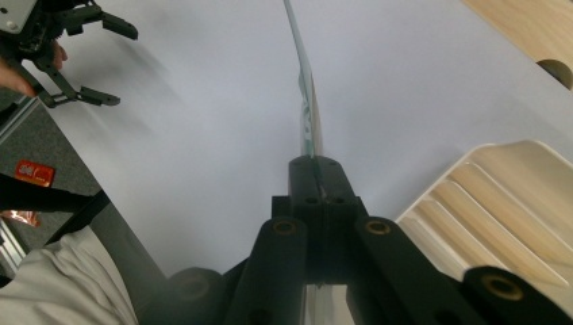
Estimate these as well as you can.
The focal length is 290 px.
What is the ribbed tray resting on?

The table

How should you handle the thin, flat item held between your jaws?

Keep a steady, gentle grip and move slowly so it doesn't bend or slip out.

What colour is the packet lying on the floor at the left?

Red

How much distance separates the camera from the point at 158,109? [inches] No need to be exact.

~16 inches

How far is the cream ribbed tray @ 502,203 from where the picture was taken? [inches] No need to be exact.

~11 inches

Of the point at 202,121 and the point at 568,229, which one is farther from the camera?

the point at 202,121

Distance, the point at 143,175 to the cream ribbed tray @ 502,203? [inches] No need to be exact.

~16 inches

